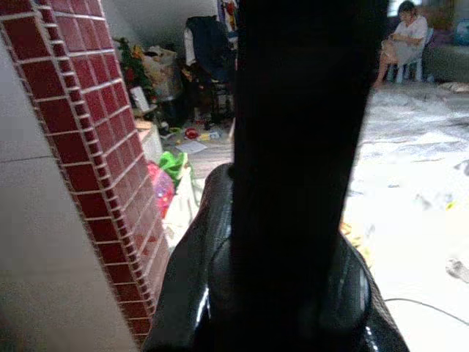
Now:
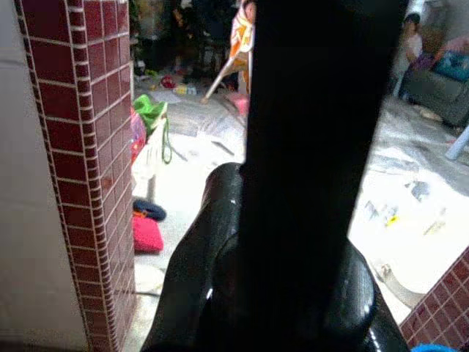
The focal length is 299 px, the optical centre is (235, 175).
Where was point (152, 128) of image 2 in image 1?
[178, 179]
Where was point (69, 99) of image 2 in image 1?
[89, 173]
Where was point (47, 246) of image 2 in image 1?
[103, 307]
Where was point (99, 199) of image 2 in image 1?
[134, 254]
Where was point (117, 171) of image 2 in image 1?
[147, 225]
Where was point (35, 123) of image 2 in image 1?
[67, 200]
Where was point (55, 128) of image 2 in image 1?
[83, 200]
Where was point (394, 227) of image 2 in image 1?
[453, 213]
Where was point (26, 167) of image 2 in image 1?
[69, 240]
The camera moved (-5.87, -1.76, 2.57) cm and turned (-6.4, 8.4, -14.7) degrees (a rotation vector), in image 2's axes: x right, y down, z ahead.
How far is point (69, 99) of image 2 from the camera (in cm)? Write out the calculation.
Same point in image 1: (89, 173)
Lens distortion: small
Corrected for the turn = (89, 173) rotated by (6.4, -8.4, 14.7) degrees = (38, 91)
Parallax in x = 38 − 69 = -31 px
Pixels from centre = 38 − 235 = -197 px
Depth = (focal length × move right − pixels from centre × move ahead) ÷ parallax = (299 × (-5.87) − (-197) × 2.57) ÷ (-31) = (-1755.13 − (-506.29)) ÷ (-31) = -1248.84 ÷ (-31) = 40.3 cm
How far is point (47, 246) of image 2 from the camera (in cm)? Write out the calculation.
Same point in image 1: (103, 307)
Lens distortion: small
Corrected for the turn = (103, 307) rotated by (6.4, -8.4, 14.7) degrees = (26, 234)
Parallax in x = 26 − 47 = -21 px
Pixels from centre = 26 − 235 = -209 px
Depth = (focal length × move right − pixels from centre × move ahead) ÷ parallax = (299 × (-5.87) − (-209) × 2.57) ÷ (-21) = (-1755.13 − (-537.13)) ÷ (-21) = -1218 ÷ (-21) = 58.0 cm
